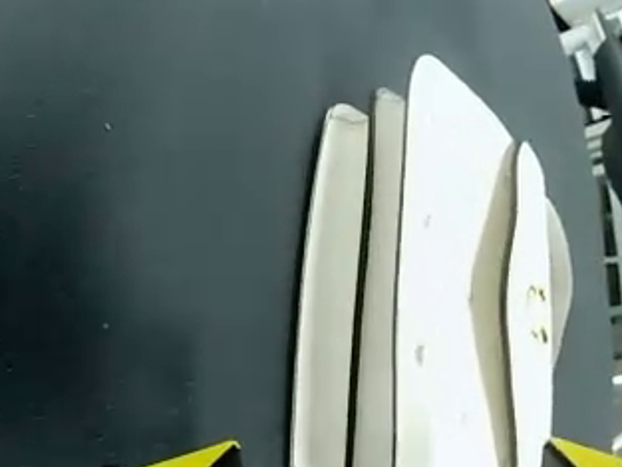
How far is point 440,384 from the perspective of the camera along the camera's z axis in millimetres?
131

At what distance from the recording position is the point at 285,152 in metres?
0.193

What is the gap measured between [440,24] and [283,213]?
9.07 inches

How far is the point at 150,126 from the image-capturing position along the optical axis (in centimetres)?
16.0

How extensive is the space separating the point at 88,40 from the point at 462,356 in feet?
0.660

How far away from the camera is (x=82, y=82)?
0.147 meters

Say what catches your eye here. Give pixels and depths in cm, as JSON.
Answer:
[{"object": "bag", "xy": [428, 297], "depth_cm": 13.8}]

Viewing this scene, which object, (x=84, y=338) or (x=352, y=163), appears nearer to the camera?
(x=84, y=338)

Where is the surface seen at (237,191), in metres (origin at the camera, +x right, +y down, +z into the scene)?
(-0.031, -0.018, 0.175)

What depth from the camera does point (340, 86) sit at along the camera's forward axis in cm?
22.3

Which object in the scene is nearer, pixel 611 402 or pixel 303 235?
pixel 303 235

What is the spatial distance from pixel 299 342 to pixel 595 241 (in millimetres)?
389

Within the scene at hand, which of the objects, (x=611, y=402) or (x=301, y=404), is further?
(x=611, y=402)

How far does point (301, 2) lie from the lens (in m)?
0.223

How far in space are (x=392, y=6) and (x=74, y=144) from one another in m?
0.234

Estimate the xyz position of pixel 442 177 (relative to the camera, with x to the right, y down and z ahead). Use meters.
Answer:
(0.050, -0.022, 0.156)

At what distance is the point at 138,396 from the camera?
133mm

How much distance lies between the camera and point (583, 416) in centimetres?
30.0
